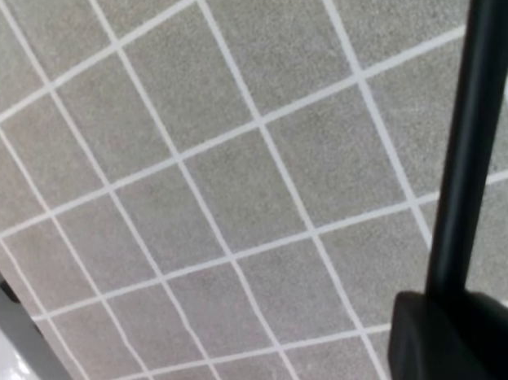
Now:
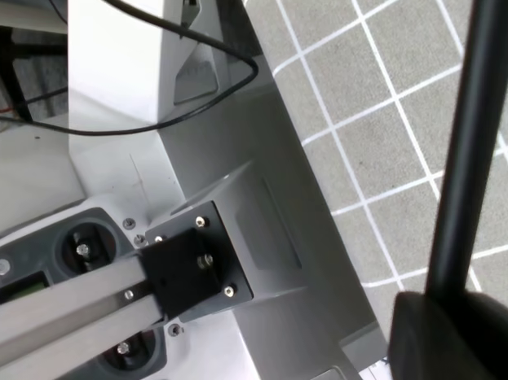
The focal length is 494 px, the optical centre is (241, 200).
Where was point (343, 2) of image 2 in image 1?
out of view
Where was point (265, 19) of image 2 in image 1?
out of view
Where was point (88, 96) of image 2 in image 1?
out of view
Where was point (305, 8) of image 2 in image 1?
out of view
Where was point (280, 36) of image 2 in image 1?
out of view
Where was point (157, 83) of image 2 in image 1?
out of view
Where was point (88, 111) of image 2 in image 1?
out of view
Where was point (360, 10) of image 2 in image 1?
out of view
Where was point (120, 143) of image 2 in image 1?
out of view
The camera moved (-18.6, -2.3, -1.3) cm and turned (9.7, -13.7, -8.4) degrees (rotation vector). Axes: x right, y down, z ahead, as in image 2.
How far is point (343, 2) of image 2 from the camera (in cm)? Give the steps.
In image 1: out of view, so can't triangulate
Depth by eye ≈ 31.5 cm
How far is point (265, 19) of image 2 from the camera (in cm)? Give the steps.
In image 1: out of view, so can't triangulate
Depth by eye ≈ 34.3 cm
